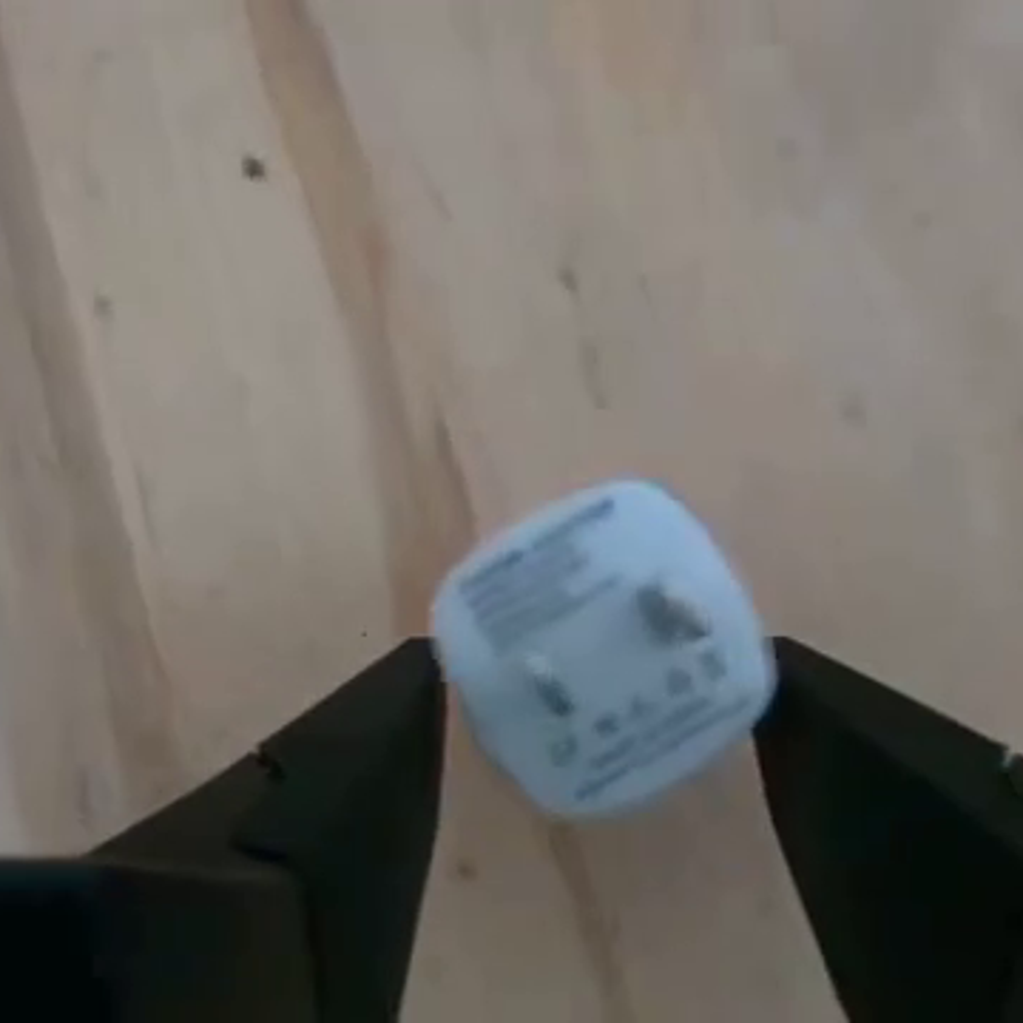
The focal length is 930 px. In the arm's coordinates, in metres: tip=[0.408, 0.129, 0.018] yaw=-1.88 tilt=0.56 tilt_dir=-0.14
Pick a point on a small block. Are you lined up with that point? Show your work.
Small block: pixel (603, 652)
Spot straight below the gripper: (596, 673)
Gap right in the image ≈ 0.001 m
Gap up in the image ≈ 0.001 m
Image right, in the arm's axes = (cos(yaw), sin(yaw)) = (cos(-1.88), sin(-1.88)) = (-0.304, -0.953)
Image up, in the arm's axes = (-sin(yaw), cos(yaw)) = (0.953, -0.304)
Move = gap right * image right + gap up * image up = 0.001 * (-0.304, -0.953) + 0.001 * (0.953, -0.304) = (0.001, -0.001) m
Target = tip + move = (0.408, 0.129) + (0.001, -0.001) = (0.409, 0.128) m
Length of the move = sqrt(0.001^2 + (-0.001)^2) = 0.001 m
Lined up (within 0.02 m)? 0.001 < 0.02, so yes
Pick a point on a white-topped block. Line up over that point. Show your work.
White-topped block: pixel (561, 581)
Spot straight below the gripper: (596, 673)
Gap right in the image ≈ -0.004 m
Gap up in the image ≈ 0.008 m
Image right, in the arm's axes = (cos(yaw), sin(yaw)) = (cos(-1.88), sin(-1.88)) = (-0.304, -0.953)
Image up, in the arm's axes = (-sin(yaw), cos(yaw)) = (0.953, -0.304)
Move = gap right * image right + gap up * image up = -0.004 * (-0.304, -0.953) + 0.008 * (0.953, -0.304) = (0.009, 0.001) m
Target = tip + move = (0.408, 0.129) + (0.009, 0.001) = (0.417, 0.130) m
Length of the move = sqrt(0.009^2 + 0.001^2) = 0.009 m
Lined up already (within 0.02 m)? 0.009 < 0.02, so yes
